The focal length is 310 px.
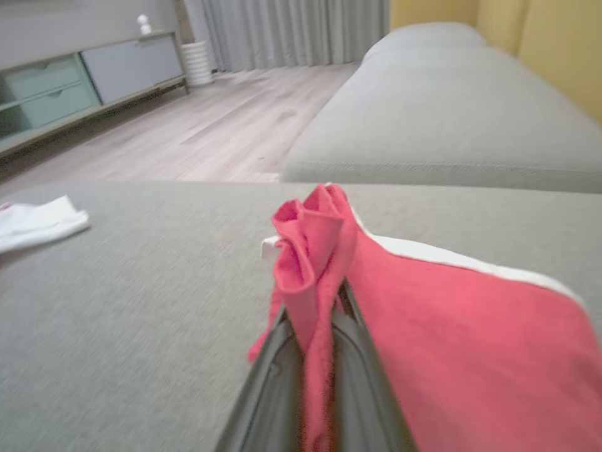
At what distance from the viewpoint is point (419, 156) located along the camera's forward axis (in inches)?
18.69

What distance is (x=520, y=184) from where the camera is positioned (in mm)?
427

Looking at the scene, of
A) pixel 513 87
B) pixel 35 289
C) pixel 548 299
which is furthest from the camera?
pixel 513 87

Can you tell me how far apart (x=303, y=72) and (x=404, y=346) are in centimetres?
335.3

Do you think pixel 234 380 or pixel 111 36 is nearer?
pixel 234 380

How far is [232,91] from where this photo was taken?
2.761 m

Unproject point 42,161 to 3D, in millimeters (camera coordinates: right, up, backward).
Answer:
(-1513, 379, -1866)

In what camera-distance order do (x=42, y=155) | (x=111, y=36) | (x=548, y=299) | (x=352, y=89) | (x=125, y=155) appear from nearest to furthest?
(x=548, y=299), (x=352, y=89), (x=125, y=155), (x=42, y=155), (x=111, y=36)

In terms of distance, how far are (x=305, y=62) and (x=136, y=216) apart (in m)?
3.574

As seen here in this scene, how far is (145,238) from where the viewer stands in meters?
0.297

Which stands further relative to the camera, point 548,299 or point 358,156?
point 358,156

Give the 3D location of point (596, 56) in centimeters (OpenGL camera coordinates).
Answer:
(60.8, 35.3, -60.8)

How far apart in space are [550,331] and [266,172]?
1.263 metres

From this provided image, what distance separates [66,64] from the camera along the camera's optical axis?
6.215 feet

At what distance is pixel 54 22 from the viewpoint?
213.0 cm

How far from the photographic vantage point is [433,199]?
30.5 cm

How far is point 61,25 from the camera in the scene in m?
2.171

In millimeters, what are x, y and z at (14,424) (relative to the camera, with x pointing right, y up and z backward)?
(-161, -111, -164)

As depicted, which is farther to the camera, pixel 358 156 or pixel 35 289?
pixel 358 156

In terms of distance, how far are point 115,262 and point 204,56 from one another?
3321 millimetres

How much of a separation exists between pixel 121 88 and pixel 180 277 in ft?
8.237

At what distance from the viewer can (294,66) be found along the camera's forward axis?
11.436 feet

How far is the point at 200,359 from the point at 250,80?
3.293 m
